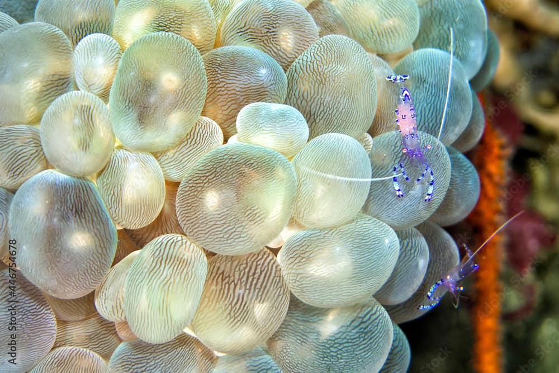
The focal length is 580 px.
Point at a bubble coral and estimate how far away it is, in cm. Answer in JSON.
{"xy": [157, 92], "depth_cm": 9.0}
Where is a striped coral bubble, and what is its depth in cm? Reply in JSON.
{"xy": [164, 288], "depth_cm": 8.6}
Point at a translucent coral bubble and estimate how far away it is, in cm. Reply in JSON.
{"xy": [62, 234], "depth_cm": 8.9}
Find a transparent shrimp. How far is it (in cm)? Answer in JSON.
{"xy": [411, 133], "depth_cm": 10.5}
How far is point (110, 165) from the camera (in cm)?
9.4
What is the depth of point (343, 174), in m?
0.09
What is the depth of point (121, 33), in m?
0.10
